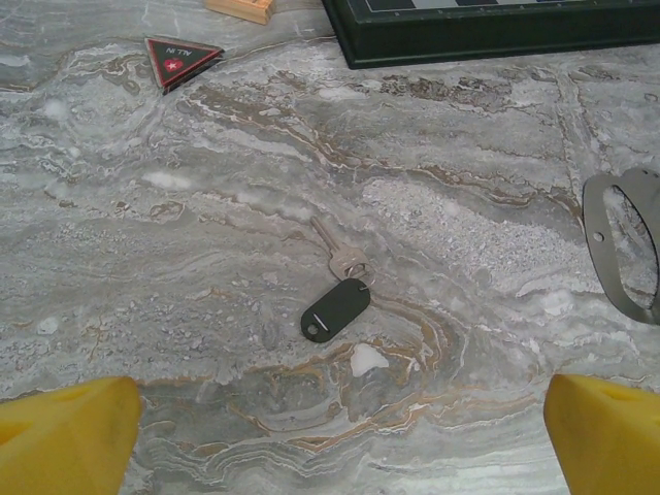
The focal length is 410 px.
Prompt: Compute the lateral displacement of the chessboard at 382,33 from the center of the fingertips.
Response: The sideways correction needed to align the end effector with the chessboard at 382,33 is 3.4 centimetres right.

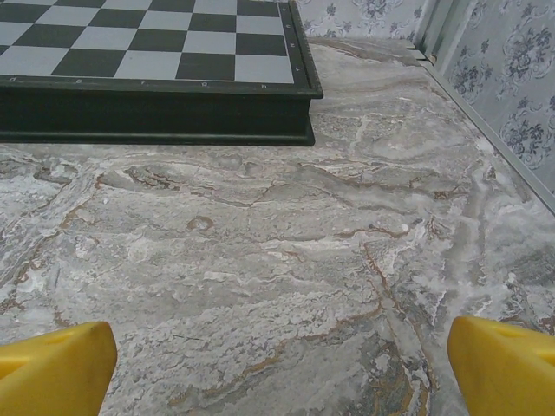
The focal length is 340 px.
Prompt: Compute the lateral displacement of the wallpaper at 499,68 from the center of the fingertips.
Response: The sideways correction needed to align the end effector with the wallpaper at 499,68 is 24.1 centimetres right.

